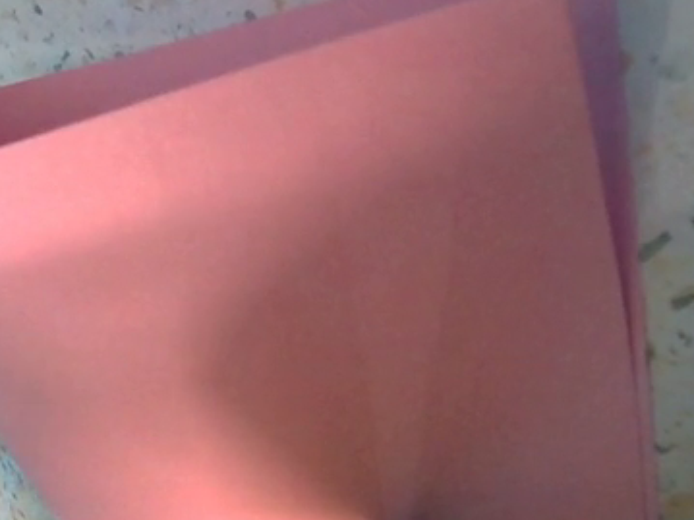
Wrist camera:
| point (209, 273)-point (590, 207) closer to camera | point (590, 207) |
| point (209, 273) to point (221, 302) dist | 4 millimetres |
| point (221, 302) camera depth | 89 millimetres |
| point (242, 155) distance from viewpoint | 79 millimetres |
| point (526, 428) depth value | 72 millimetres |
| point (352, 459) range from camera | 88 millimetres |
